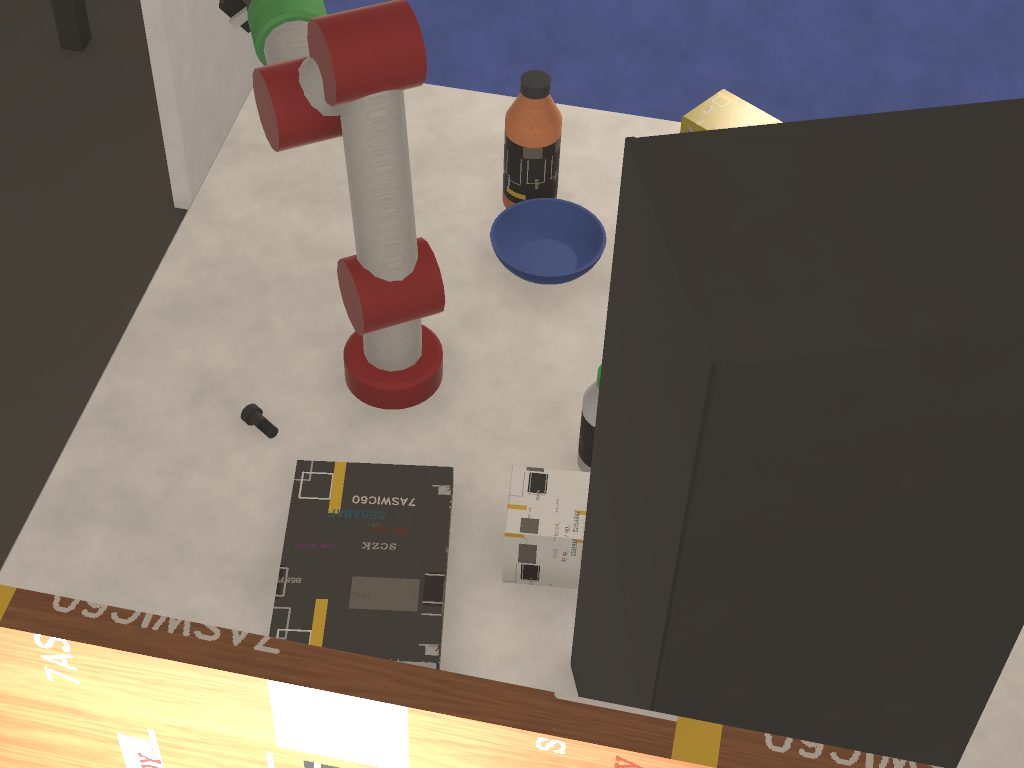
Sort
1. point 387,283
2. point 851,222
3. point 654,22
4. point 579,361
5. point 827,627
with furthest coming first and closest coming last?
point 654,22 > point 579,361 > point 387,283 > point 827,627 > point 851,222

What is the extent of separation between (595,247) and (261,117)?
399mm

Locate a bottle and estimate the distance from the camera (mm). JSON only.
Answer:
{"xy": [532, 142], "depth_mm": 1582}

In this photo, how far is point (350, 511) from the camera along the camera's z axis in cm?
136.3

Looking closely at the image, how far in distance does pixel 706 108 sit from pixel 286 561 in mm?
648

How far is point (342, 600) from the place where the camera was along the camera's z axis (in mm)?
1301

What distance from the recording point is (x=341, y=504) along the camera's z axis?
4.487ft

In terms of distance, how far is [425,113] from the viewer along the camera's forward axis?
5.794 feet

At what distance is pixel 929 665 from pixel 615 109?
3.722 feet

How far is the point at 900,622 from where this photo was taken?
0.989 metres

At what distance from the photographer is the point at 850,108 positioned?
6.421 feet

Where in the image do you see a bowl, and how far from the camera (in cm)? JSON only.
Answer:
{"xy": [548, 240], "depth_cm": 162.6}

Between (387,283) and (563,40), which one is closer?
(387,283)

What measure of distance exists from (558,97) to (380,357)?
0.704 metres

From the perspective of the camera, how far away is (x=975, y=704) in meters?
1.090

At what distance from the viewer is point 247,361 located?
150.6 centimetres

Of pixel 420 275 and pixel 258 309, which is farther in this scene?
pixel 258 309

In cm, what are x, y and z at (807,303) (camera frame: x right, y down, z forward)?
(14.9, -4.1, 80.9)

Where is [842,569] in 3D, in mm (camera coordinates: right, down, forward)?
(192, 108, 932)
